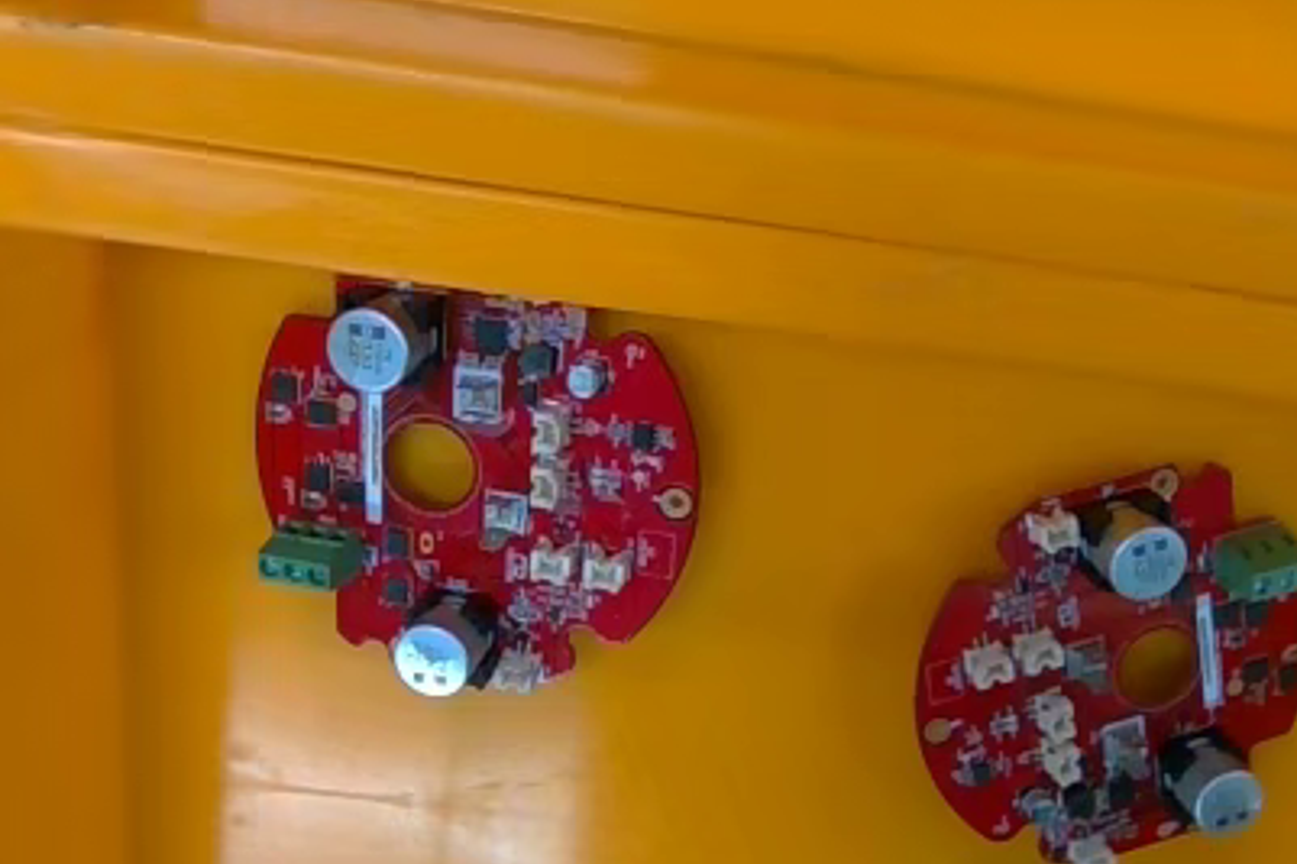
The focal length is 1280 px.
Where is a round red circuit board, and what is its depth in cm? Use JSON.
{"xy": [583, 477], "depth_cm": 24.9}
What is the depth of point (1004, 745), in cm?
27.1
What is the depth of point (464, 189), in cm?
17.9
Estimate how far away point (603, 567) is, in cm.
24.9
